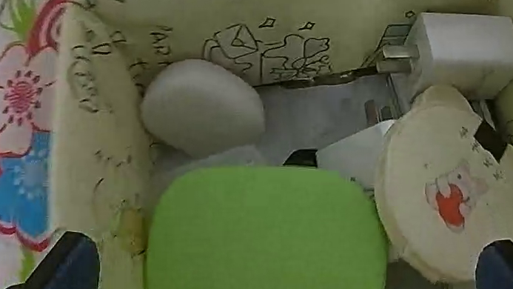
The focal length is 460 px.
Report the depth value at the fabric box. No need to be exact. 16cm.
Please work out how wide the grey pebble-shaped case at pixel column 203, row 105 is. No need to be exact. 5cm.
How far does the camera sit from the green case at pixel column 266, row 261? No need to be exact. 16cm.
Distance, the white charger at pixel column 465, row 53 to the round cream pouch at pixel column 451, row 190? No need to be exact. 6cm.
